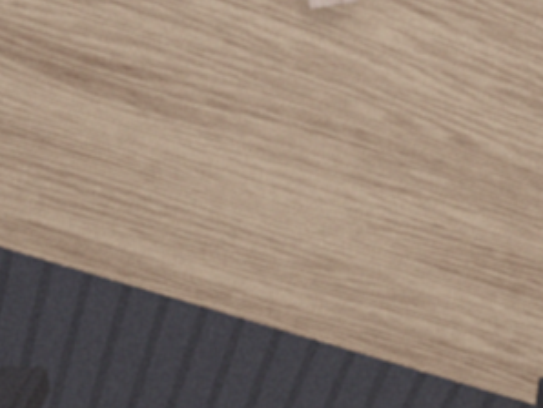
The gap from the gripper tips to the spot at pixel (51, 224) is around 32.7 centimeters.
